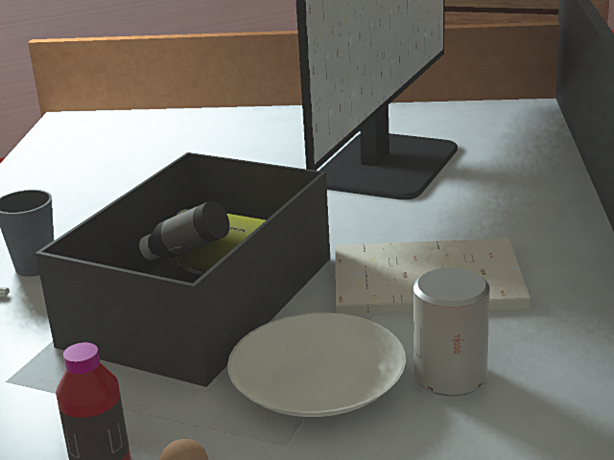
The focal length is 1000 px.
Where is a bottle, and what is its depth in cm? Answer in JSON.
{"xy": [91, 407], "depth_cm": 87.6}
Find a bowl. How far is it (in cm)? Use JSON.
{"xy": [317, 363], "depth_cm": 105.7}
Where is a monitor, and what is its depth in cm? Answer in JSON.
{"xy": [360, 89], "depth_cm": 137.8}
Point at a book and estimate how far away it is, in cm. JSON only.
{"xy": [400, 264], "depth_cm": 122.2}
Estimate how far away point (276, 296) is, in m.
1.15
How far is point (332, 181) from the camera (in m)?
1.47
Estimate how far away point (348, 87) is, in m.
1.34
